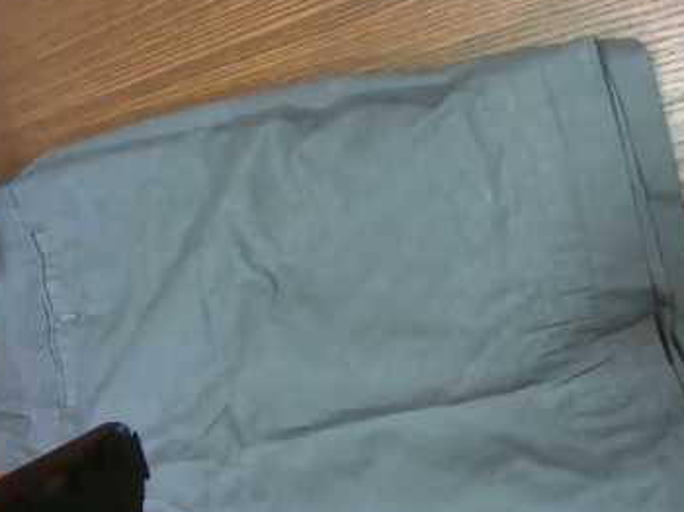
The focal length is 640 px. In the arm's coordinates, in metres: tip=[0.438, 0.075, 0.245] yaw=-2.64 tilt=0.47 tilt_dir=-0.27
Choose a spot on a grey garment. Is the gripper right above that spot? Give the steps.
Grey garment: at (341, 276)
Going straight down, the gripper lands at: (603, 247)
Gap right in the picture ≈ -0.150 m
Gap up in the picture ≈ -0.025 m
Picture right, in the arm's axes = (cos(yaw), sin(yaw)) = (cos(-2.64), sin(-2.64)) = (-0.877, -0.481)
Picture up, in the arm's axes = (-sin(yaw), cos(yaw)) = (0.481, -0.877)
Move = gap right × picture right + gap up × picture up = -0.150 × (-0.877, -0.481) + (-0.025) × (0.481, -0.877) = (0.120, 0.094) m
Target = tip + move = (0.438, 0.075) + (0.120, 0.094) = (0.558, 0.169) m
Length of the move = √(0.120² + 0.094²) = 0.152 m
Lined up (within 0.02 m)? 0.152 ≥ 0.02, so no
